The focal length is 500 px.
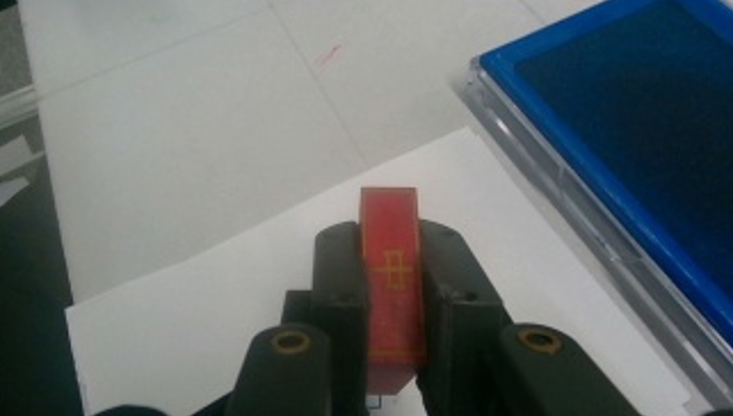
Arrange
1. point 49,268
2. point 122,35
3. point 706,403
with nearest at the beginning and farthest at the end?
point 706,403
point 49,268
point 122,35

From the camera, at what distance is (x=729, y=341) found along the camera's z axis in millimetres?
125

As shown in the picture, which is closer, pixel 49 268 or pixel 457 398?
pixel 457 398

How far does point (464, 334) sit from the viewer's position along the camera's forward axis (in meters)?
0.07

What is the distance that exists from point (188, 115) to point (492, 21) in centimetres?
12.7

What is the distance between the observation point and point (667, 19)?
18.0 cm

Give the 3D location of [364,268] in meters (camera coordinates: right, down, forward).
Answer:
(-0.001, 0.011, 0.090)

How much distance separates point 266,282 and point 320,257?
6.8 centimetres

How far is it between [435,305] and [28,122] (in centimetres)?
125.7

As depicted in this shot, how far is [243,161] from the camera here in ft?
0.59

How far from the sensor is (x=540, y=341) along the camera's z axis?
0.07 m

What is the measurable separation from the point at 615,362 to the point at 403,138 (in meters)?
0.10

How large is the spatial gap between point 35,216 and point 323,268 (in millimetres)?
202

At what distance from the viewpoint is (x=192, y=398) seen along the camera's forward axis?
0.14 metres

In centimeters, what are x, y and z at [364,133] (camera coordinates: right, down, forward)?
(-0.1, -2.7, 18.3)

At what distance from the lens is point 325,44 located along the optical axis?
0.21 meters

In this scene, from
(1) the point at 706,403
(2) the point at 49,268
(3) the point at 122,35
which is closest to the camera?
(1) the point at 706,403

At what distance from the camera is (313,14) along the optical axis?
0.709 ft

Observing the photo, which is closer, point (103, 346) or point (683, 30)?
point (103, 346)

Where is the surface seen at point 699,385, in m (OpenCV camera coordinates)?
(0.088, 0.047, 0.133)

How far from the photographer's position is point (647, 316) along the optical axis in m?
0.14

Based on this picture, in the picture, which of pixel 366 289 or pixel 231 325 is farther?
pixel 231 325

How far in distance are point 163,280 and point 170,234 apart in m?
0.02
